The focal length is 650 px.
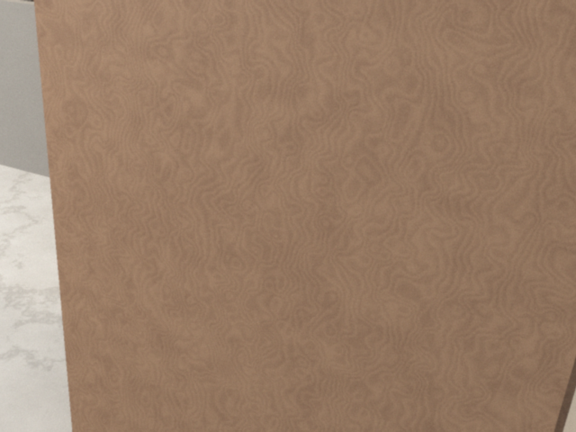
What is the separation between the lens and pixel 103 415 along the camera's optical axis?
371 mm

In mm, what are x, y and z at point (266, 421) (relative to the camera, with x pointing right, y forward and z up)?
(-10, 317, -100)

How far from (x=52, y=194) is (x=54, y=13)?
0.09 m

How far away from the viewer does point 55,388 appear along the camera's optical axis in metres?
0.57

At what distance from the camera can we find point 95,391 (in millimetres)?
366

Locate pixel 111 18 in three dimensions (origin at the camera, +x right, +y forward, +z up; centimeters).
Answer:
(-7.5, 27.6, 8.4)

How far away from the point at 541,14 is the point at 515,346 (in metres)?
0.12

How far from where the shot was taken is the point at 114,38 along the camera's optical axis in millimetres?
278

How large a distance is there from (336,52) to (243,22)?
3.9cm

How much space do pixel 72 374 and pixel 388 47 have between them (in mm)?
260

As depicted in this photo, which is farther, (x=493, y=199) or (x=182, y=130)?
(x=182, y=130)

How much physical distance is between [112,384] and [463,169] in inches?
9.08

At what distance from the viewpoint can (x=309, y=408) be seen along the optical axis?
30.3cm

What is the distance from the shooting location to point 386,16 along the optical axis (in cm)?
22.7

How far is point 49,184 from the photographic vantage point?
1.01m

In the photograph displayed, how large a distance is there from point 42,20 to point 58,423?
1.199 feet

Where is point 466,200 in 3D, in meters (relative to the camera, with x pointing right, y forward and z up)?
(0.065, 0.237, 0.006)

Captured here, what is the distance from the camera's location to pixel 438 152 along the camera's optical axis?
23.6 cm

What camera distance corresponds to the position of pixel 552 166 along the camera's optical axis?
22.1 centimetres

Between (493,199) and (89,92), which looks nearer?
(493,199)
